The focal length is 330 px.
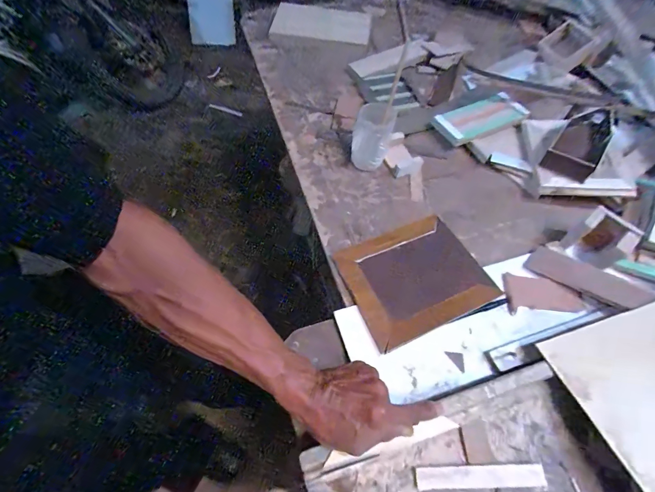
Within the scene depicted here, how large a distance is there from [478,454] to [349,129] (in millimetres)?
518

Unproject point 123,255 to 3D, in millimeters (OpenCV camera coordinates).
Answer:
(-156, 7, 250)

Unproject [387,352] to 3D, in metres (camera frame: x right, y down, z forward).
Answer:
(0.077, 0.136, 0.419)

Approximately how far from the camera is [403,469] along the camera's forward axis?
35.2 cm

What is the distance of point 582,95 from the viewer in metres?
0.594

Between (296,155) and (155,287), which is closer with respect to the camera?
(155,287)

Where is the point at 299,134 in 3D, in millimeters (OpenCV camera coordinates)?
(-55, -216, 634)

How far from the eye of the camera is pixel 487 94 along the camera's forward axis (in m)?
0.641

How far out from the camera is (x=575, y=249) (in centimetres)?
50.0

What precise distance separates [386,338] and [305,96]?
0.506m

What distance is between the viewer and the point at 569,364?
38.4cm

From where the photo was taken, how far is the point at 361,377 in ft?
1.121

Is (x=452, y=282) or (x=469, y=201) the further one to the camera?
(x=469, y=201)

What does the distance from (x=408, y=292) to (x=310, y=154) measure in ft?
1.006

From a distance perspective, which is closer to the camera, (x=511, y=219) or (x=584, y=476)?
(x=584, y=476)

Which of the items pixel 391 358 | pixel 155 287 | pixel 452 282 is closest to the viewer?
pixel 155 287

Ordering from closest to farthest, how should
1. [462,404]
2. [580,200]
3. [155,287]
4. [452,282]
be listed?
[155,287] → [462,404] → [452,282] → [580,200]

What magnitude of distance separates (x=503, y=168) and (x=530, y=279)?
219 millimetres

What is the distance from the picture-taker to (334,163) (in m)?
0.583

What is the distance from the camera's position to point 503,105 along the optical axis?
0.634m

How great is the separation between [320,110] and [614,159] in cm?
51.1

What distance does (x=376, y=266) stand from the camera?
482 mm

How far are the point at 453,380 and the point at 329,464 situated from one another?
0.600 ft
